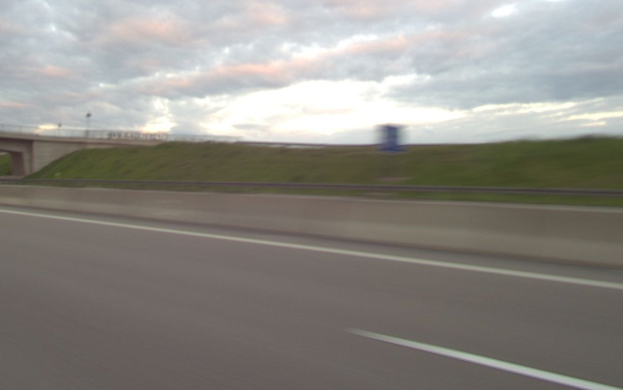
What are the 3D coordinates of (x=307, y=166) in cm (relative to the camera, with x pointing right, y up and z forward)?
(-40, 219, 4033)

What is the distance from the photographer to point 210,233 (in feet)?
37.3

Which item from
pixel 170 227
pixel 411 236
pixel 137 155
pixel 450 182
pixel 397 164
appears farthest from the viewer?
pixel 137 155

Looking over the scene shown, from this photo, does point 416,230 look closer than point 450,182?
Yes

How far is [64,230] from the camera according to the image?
1209cm

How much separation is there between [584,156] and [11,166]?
76.0 metres

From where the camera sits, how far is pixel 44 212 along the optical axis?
17192 mm

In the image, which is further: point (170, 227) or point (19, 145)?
point (19, 145)

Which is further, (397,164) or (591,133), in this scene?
(397,164)

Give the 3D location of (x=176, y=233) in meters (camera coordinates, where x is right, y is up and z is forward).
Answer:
(-3.16, -0.88, 11.52)

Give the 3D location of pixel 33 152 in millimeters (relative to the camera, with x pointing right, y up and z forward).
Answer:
(-38842, 5625, 65794)

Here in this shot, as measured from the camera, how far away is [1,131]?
61716mm

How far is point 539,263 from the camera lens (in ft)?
26.5

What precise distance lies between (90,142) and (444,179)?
52493mm

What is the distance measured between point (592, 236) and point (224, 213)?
7.67 meters

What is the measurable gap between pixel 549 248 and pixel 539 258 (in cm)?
21

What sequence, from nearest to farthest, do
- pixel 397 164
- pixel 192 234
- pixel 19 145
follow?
pixel 192 234 < pixel 397 164 < pixel 19 145

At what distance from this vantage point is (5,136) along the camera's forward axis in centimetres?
6200

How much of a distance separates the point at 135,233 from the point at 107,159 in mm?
53612

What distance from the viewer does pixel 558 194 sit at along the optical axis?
81.6 feet

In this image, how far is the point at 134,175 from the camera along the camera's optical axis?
51954 millimetres

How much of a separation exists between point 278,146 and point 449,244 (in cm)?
4582

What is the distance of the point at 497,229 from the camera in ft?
29.2
